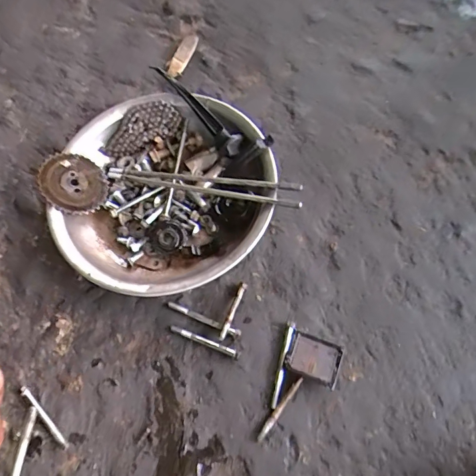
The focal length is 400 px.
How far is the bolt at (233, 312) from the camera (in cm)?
35.1
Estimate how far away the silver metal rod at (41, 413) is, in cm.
32.6
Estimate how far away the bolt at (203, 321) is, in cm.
35.0
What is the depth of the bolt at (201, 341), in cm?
34.2
